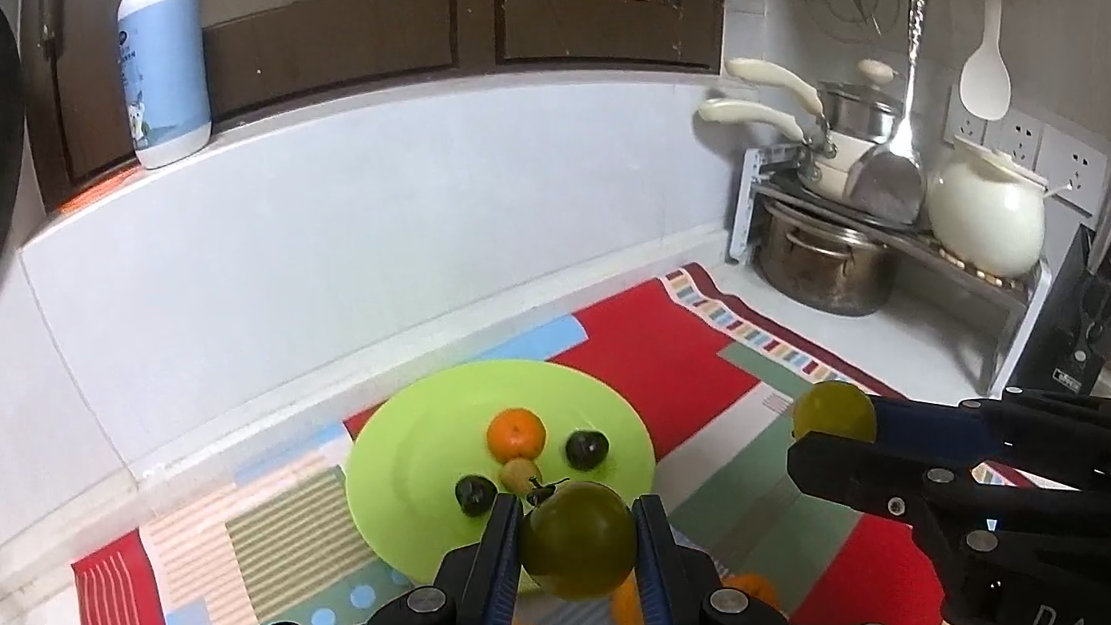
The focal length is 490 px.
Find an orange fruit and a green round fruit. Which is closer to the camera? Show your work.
Orange fruit: at (517, 434), depth ~ 33.6 cm
Green round fruit: at (580, 539), depth ~ 10.3 cm
Comparison: 10.3 < 33.6
Answer: green round fruit
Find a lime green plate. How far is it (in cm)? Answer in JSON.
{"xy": [424, 438], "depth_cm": 36.5}
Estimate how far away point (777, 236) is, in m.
0.552
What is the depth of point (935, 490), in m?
0.090
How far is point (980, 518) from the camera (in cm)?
8.0
